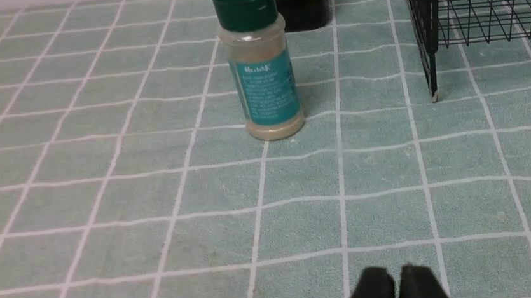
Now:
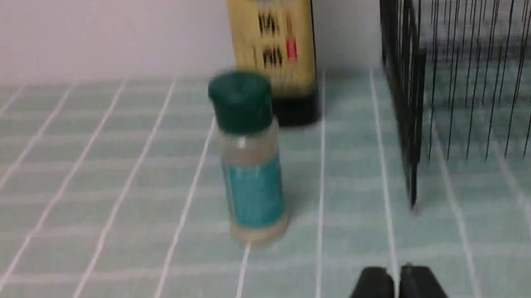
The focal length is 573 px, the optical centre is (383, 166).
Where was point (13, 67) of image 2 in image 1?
out of view
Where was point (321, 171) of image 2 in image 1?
[336, 67]
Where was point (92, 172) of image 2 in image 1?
[102, 83]
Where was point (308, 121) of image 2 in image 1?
[318, 22]
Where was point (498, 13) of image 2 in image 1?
out of view
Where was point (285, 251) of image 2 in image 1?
[305, 144]
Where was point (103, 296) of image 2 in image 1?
[125, 196]
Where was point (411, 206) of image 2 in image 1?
[432, 93]
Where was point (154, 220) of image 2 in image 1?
[169, 123]
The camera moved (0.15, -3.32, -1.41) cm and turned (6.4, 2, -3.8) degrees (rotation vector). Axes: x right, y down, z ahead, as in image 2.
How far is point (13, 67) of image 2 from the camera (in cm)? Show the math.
Same point in image 1: out of view, so can't triangulate
Estimated depth ≈ 54.9 cm
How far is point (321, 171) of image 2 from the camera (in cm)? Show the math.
Same point in image 1: (336, 67)
Lens distortion: small
Without the rotation = (336, 67) rotated by (-6.4, -2, 3.8) degrees = (321, 128)
Disparity in y = 128 - 171 = -43 px
Pixels from centre = 128 - 166 = -38 px
Depth = (focal length · move down - pixels from centre · move ahead) / disparity = (573 · (-3.32) - (-38) · (-1.41)) / (-43) = (-1902.36 - 53.58) / (-43) = -1955.94 / (-43) = 45.5 cm
